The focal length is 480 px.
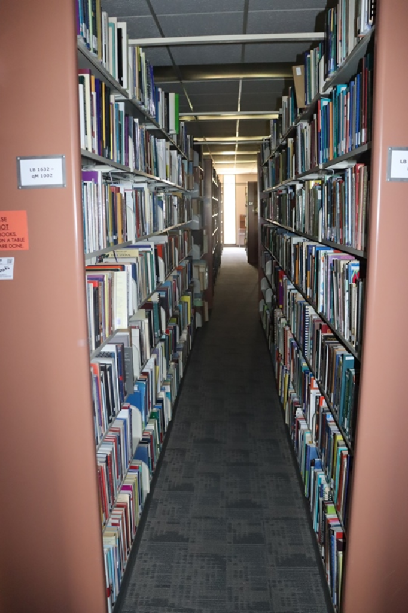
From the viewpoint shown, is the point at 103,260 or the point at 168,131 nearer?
the point at 103,260

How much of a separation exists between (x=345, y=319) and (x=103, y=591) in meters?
1.36

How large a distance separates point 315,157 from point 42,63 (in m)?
1.55

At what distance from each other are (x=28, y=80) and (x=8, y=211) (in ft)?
1.30

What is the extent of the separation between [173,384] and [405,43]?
9.89 ft

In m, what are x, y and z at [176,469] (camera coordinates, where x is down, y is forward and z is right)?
(1.06, 3.14, -0.18)

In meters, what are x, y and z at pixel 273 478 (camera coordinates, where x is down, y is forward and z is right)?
(1.07, 3.03, 0.43)

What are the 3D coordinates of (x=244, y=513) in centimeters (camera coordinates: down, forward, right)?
(114, 268, 22)

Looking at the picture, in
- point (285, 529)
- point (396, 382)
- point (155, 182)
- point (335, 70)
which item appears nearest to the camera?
point (396, 382)

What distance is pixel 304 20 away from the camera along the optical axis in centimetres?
326

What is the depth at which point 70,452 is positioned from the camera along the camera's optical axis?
5.42ft

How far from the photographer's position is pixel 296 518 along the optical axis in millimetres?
2629

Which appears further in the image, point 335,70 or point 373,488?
point 335,70

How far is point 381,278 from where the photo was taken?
1.49 metres

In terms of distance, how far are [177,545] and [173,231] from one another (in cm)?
298

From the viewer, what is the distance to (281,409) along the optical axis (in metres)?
3.98

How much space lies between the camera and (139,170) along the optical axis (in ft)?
8.66

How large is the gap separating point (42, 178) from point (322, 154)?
4.74 feet

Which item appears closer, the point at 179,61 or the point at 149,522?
the point at 149,522

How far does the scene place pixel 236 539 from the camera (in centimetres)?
246

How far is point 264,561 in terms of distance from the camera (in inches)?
91.0

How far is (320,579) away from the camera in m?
2.20

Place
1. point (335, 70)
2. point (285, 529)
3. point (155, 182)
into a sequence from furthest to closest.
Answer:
point (155, 182)
point (285, 529)
point (335, 70)
